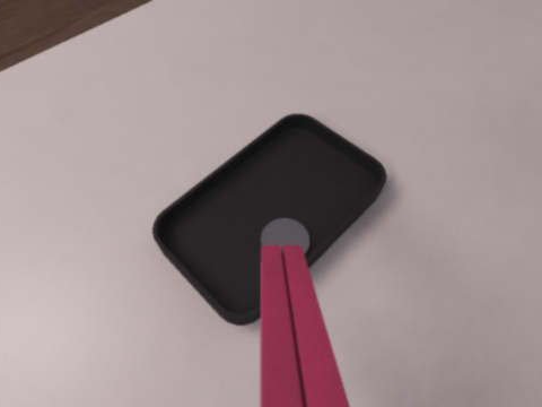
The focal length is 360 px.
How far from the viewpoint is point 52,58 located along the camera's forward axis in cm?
24.8

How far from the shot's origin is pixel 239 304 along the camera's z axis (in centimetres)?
15.7

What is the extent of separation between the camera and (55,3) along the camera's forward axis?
1434 millimetres

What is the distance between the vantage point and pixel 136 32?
0.264 metres

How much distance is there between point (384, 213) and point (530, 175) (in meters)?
0.083

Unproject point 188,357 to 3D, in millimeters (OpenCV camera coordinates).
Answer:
(-35, 65, 148)

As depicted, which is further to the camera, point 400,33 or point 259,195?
point 400,33

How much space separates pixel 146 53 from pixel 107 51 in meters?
0.029

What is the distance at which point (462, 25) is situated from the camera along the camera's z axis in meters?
0.269

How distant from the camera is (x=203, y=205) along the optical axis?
7.20 inches

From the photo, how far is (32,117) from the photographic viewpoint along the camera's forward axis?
0.218 m

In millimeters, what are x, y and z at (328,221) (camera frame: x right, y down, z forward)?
(28, 9, 180)

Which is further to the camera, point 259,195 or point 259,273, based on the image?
point 259,195

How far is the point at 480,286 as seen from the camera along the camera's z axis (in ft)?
0.550

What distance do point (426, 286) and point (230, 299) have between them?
88 mm

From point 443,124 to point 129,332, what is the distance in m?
0.203

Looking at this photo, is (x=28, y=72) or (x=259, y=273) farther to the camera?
(x=28, y=72)

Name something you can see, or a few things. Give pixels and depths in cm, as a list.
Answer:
- tray (260, 195): 18.7 cm
- coin (286, 234): 17.3 cm
